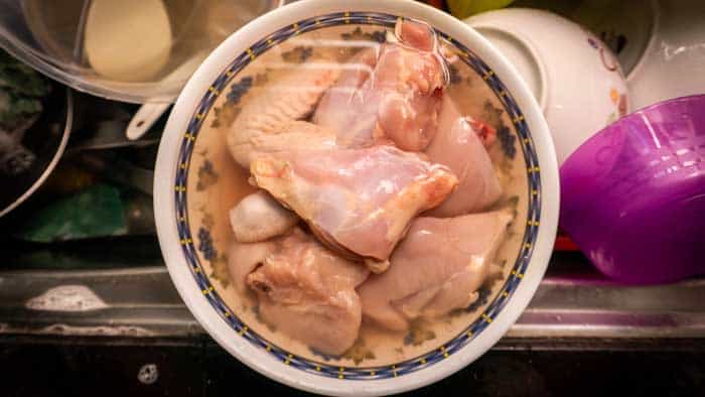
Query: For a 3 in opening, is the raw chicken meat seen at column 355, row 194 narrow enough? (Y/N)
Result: Y.
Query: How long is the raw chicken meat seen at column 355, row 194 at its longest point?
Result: 3.8 in.
